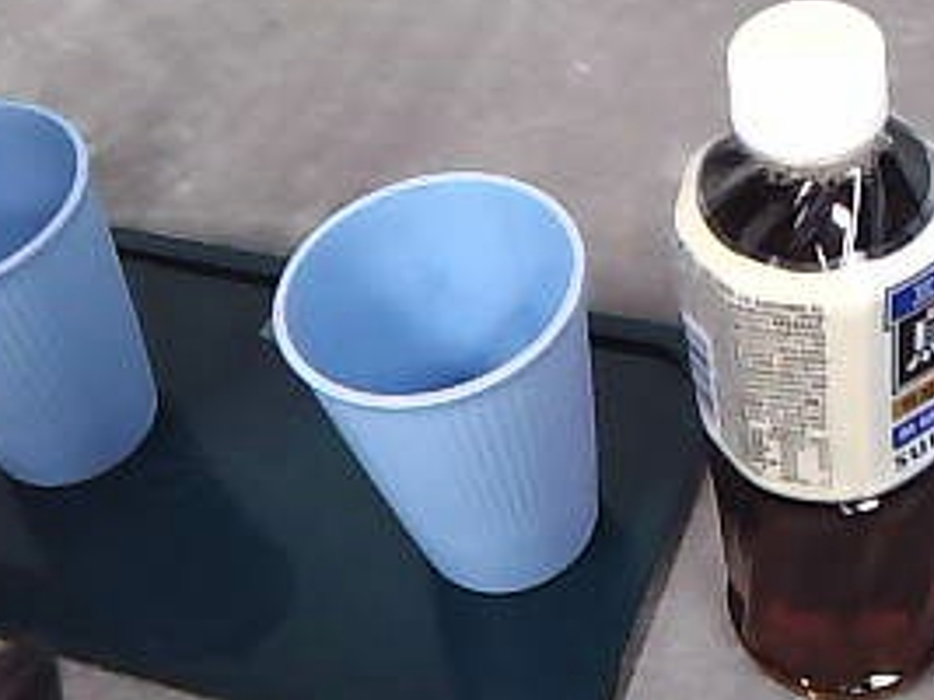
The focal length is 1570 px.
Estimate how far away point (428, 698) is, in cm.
44.5
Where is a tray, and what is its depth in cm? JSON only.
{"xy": [236, 565], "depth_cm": 48.5}
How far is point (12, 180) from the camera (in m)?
0.493
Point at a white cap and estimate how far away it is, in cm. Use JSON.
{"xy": [802, 57], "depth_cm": 30.1}
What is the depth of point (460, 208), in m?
0.442
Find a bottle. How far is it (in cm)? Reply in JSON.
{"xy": [820, 215], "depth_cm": 31.3}
